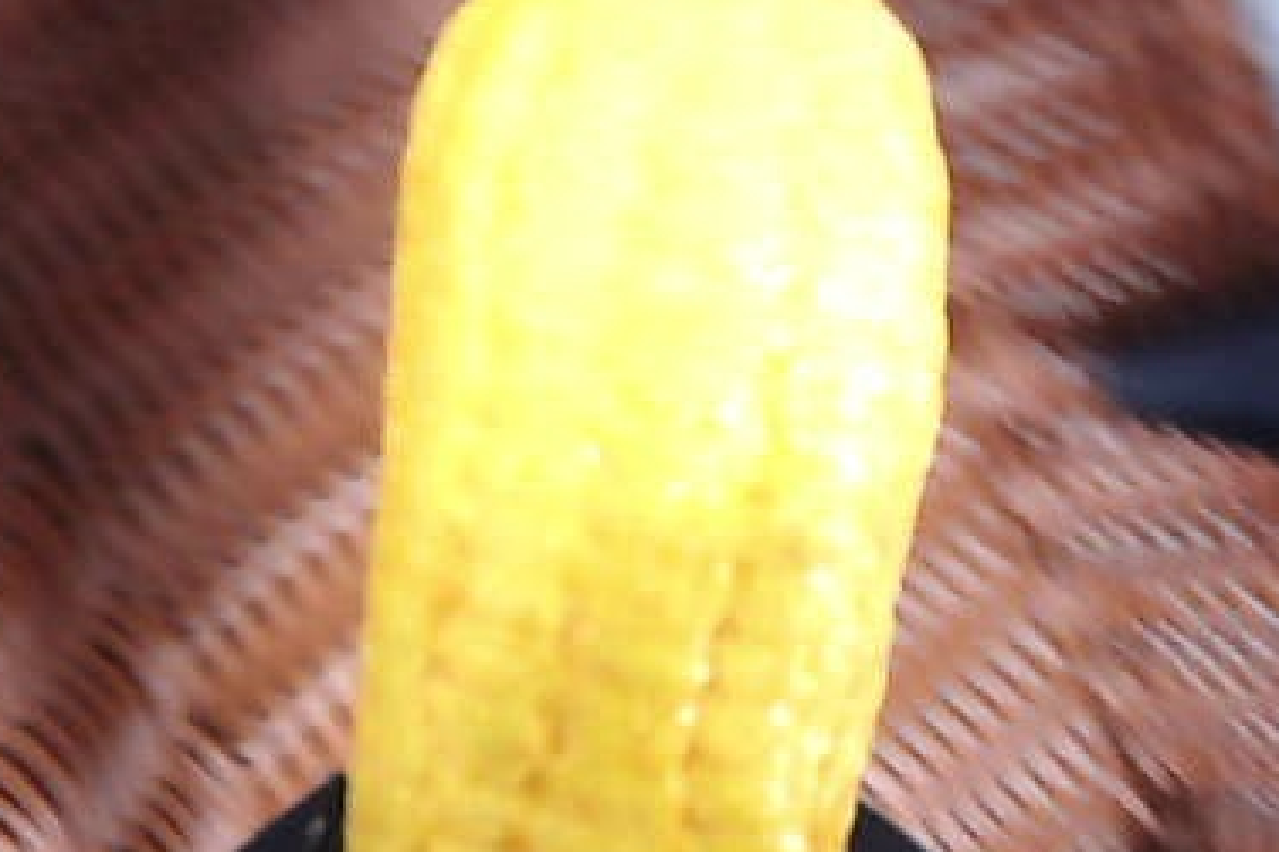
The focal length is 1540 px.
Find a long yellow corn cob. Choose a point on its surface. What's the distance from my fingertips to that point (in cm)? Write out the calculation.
Where the fingertips would meet: pixel (571, 822), depth: about 13.3 cm
Long yellow corn cob: pixel (670, 354), depth: about 8.9 cm
Ahead = object depth - fingertip depth = 8.9 - 13.3 = -4.4 cm
Right of the fingertips: about 0.6 cm
Down from the fingertips: about -3.6 cm
Total distance = sqrt(ahead^2 + right^2 + down^2) = sqrt((-4.4)^2 + 0.6^2 + (-3.6)^2) = 5.7 cm
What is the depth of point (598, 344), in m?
0.09
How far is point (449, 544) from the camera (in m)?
0.09
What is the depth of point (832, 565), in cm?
9.4
